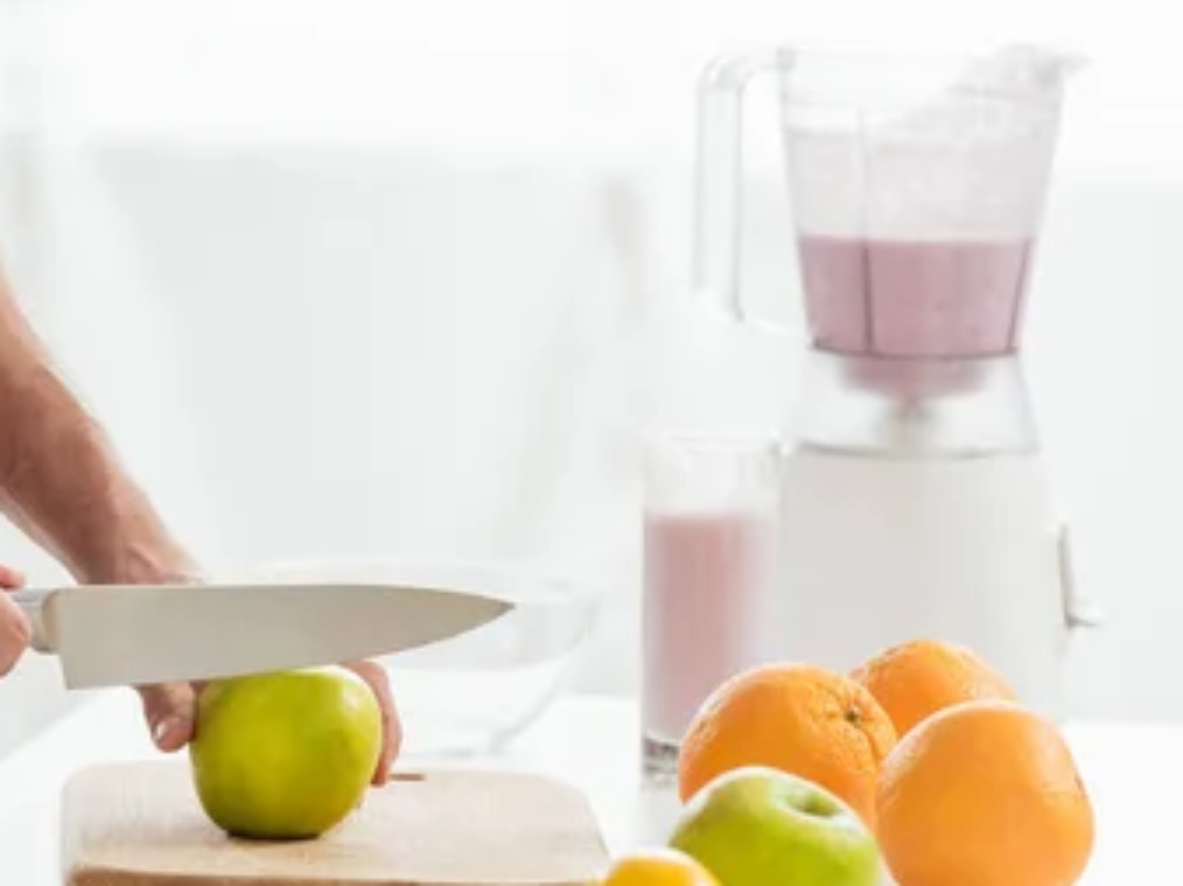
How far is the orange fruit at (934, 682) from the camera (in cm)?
192.0
